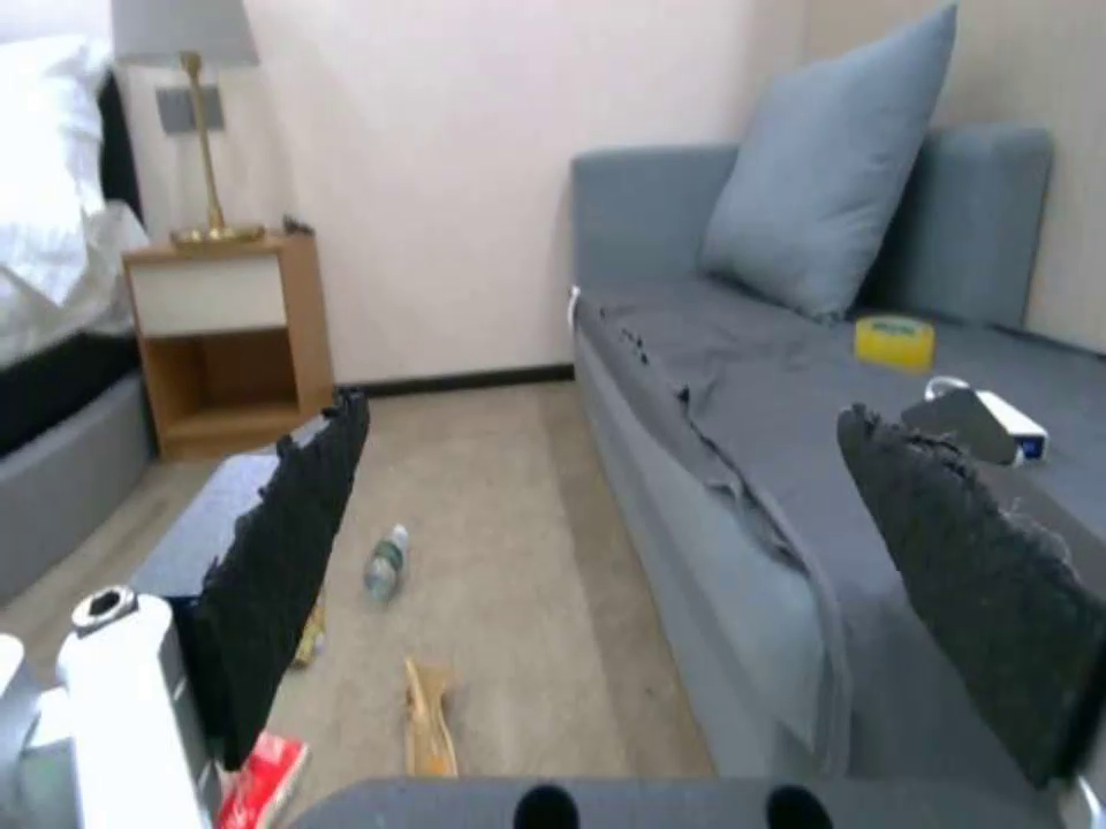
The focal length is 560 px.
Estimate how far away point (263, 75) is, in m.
1.665
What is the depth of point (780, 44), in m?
1.793
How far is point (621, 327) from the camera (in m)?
1.165
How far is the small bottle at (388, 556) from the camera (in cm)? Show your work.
True span ≈ 15.1 cm
Edges: (372, 596), (401, 526)
Span in pixels = √((401 - 372)² + (596 - 526)²) = 76 px
Distance = focal length · true span / span in pixels = 560 · 15.1 / 76 = 111.3 cm
